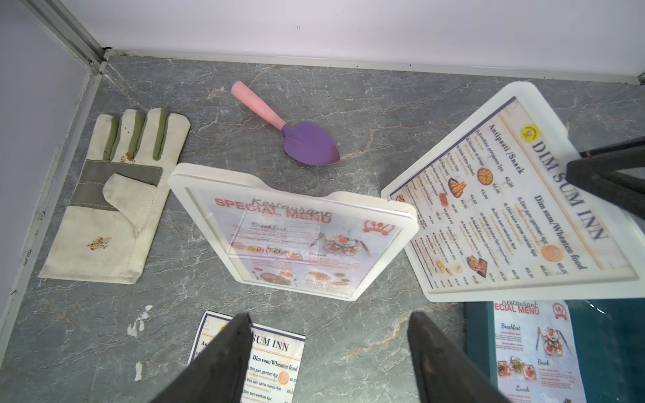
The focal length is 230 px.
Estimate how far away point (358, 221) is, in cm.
15.5
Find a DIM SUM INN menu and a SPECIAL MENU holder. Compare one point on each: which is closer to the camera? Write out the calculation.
DIM SUM INN menu: at (276, 350), depth: about 30.0 cm
SPECIAL MENU holder: at (287, 241), depth: about 19.4 cm
Comparison: 19.4 < 30.0
Closer: SPECIAL MENU holder
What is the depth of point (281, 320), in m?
0.312
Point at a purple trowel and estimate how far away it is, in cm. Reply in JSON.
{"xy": [310, 146], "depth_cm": 38.6}
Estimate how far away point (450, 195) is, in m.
0.255
